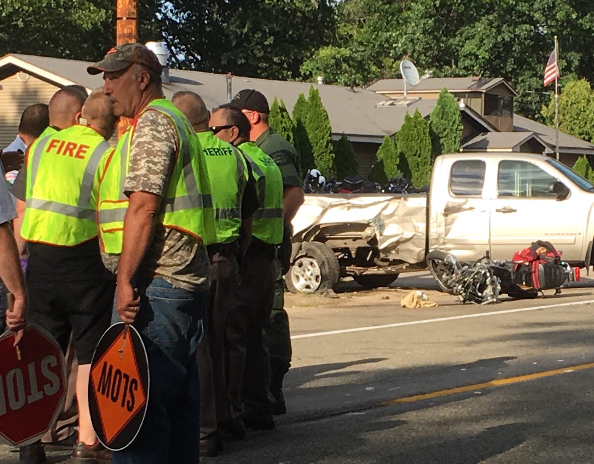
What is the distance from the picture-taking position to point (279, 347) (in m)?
8.69

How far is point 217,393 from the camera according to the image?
762cm

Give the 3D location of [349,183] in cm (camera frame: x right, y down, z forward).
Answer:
(86, -78, 2098)

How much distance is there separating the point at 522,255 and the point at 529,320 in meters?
2.85

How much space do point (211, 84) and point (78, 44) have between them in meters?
14.4

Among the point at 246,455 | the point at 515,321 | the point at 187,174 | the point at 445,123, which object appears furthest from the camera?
the point at 445,123

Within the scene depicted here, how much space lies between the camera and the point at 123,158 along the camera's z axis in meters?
5.59

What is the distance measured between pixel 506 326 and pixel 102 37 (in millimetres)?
48163

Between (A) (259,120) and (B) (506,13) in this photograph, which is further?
(B) (506,13)

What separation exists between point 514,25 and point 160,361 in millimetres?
62562

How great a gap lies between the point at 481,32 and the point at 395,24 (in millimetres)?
4784

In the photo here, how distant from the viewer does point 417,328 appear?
13.9m

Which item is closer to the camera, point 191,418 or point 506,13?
point 191,418

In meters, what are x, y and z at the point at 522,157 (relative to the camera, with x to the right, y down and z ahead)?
(3.21, -1.06, 18.55)

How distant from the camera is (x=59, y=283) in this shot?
6.78 meters

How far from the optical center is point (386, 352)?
11.9 m

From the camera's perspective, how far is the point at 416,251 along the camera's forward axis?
58.4 feet

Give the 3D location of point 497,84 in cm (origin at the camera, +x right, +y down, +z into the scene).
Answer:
(907, -668, 5893)

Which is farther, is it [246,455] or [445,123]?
[445,123]

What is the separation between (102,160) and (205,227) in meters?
1.55

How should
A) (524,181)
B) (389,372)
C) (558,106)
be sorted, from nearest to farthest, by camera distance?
(389,372) < (524,181) < (558,106)

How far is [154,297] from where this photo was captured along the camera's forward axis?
5.35 meters

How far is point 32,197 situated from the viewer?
22.7 feet
